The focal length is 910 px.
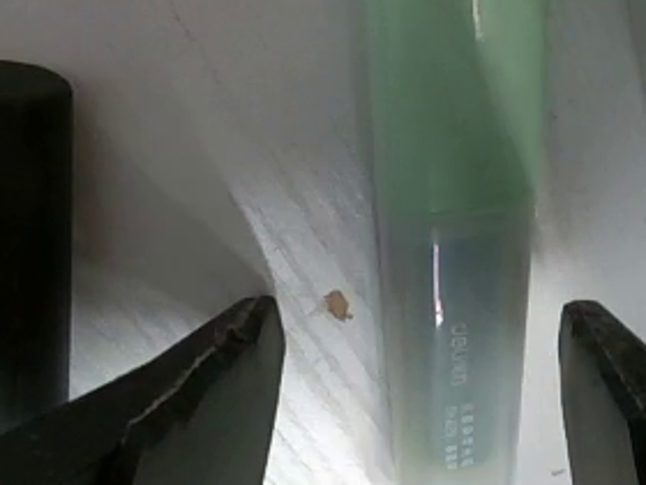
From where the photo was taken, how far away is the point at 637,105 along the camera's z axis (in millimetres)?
142

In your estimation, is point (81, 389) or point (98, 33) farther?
point (81, 389)

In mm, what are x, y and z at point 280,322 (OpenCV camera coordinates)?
(-7, 13, 151)

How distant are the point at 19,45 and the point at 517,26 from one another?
0.212ft

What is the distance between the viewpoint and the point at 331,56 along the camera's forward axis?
130mm

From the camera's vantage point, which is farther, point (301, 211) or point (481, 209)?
point (301, 211)

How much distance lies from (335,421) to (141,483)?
0.281 ft

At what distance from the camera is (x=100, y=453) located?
86 mm

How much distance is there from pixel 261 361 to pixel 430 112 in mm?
48

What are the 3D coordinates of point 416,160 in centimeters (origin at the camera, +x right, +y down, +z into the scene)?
(1.2, -1.1, 11.9)

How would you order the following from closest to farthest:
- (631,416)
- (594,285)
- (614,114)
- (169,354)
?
(631,416) → (169,354) → (614,114) → (594,285)

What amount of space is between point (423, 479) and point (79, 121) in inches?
3.45

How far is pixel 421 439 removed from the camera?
0.528 feet

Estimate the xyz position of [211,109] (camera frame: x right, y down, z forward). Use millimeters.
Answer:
(-15, -19, 132)

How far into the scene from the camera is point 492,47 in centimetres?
10.4

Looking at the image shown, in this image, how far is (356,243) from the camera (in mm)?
149

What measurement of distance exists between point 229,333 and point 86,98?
3.8cm

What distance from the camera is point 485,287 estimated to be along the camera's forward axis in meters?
0.133

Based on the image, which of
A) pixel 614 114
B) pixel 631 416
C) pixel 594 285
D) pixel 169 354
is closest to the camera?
pixel 631 416

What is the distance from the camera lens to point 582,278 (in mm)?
161

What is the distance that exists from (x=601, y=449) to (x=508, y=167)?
0.038 m

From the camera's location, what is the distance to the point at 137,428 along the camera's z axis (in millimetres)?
94
